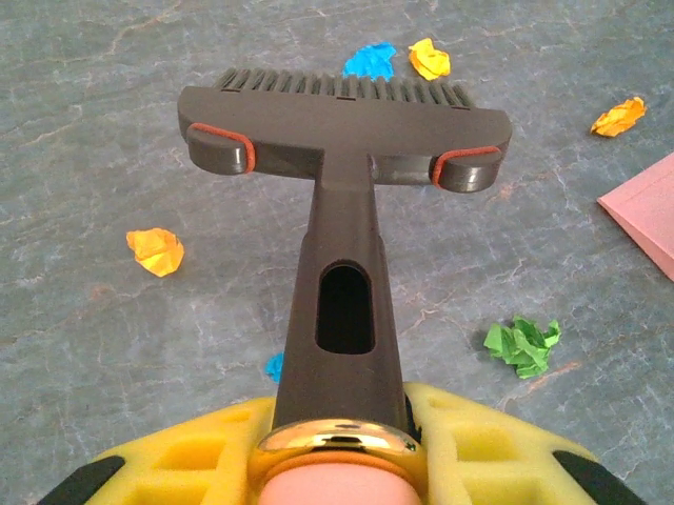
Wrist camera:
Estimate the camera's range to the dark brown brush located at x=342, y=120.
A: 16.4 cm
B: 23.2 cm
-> A
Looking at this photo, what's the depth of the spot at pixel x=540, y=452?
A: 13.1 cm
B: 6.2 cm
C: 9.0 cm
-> B
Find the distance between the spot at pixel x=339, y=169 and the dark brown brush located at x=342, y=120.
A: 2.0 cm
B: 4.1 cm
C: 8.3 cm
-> B
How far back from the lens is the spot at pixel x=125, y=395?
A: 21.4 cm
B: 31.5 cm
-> B
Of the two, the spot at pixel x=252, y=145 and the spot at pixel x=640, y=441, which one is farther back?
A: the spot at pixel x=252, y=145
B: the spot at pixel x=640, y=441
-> B
